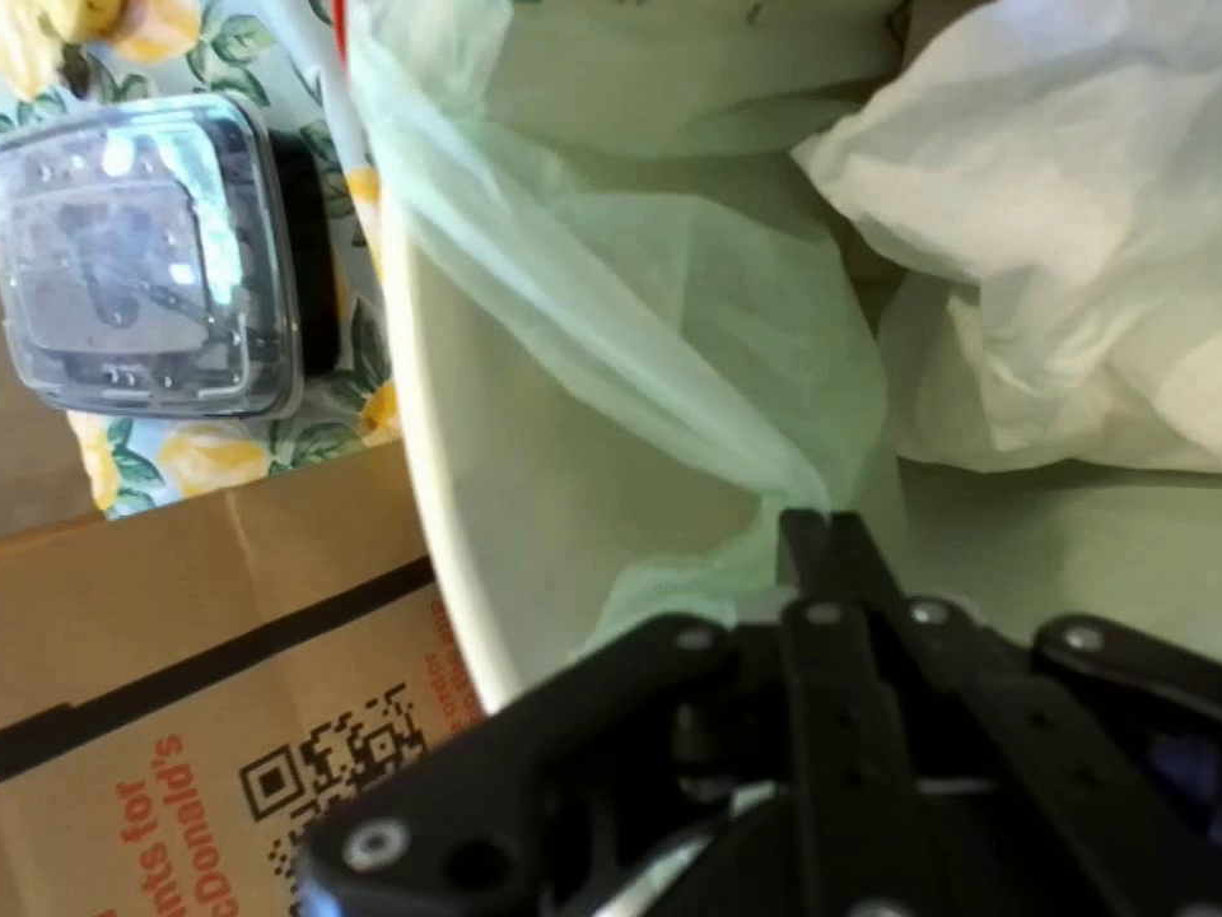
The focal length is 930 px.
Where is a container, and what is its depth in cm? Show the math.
Location: (150, 201)
Edge pixels: (137, 102), (179, 417)
Span in pixels = √((179 - 137)² + (417 - 102)²) = 318 px
True span ≈ 14.9 cm
Depth = focal length × true span / span in pixels = 930 × 14.9 / 318 = 43.6 cm
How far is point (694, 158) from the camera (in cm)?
20.3
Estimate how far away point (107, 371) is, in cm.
48.2
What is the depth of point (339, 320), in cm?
47.7
